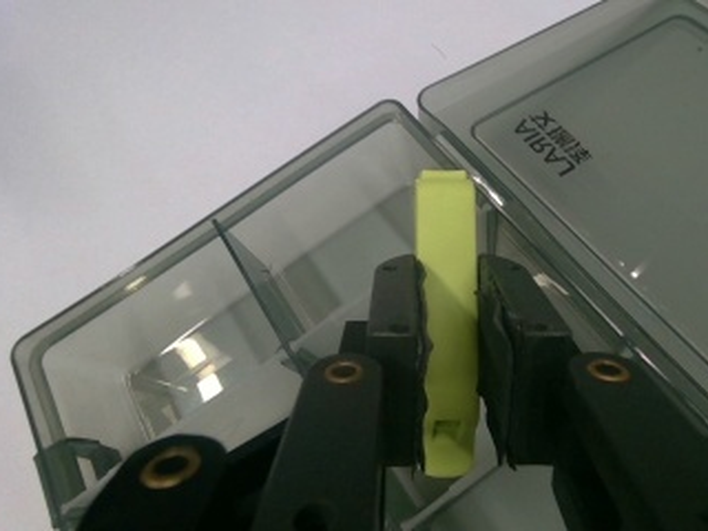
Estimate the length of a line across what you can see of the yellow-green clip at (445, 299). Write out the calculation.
Physical span ≈ 5.9 cm
Opposite edges: (444, 171), (448, 476)
Span in the image = √((448 - 444)² + (476 - 171)²) = 305 px
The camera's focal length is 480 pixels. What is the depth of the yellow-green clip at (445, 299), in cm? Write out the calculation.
Distance = focal length × physical span / span in the image = 480 × 5.9 / 305 = 9.3 cm
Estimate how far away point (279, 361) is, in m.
0.10
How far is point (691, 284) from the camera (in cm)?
14.7
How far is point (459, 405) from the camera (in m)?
0.09
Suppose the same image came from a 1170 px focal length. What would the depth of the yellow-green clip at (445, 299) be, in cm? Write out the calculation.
Distance = focal length × physical span / span in the image = 1170 × 5.9 / 305 = 22.6 cm
